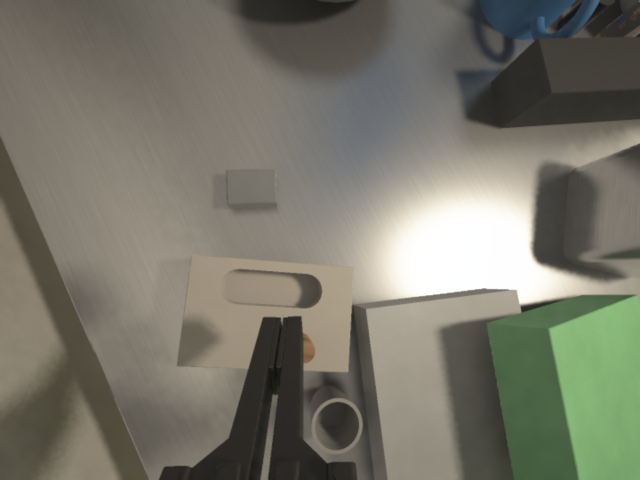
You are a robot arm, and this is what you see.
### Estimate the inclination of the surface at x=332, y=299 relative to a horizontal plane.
About 0 deg

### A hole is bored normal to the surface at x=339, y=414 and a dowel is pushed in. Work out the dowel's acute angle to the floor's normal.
About 1 deg

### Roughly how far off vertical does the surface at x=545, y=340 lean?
About 22 deg

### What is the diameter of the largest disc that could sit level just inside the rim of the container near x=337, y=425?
About 2.8 cm

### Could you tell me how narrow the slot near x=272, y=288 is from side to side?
About 2.2 cm

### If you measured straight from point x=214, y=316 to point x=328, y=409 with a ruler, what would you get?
About 10.7 cm

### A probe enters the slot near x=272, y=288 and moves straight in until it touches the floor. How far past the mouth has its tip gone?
About 1.5 cm

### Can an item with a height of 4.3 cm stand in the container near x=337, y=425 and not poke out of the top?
No

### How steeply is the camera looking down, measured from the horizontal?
About 79 deg

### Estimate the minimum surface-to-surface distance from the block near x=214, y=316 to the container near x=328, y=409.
About 1.6 cm

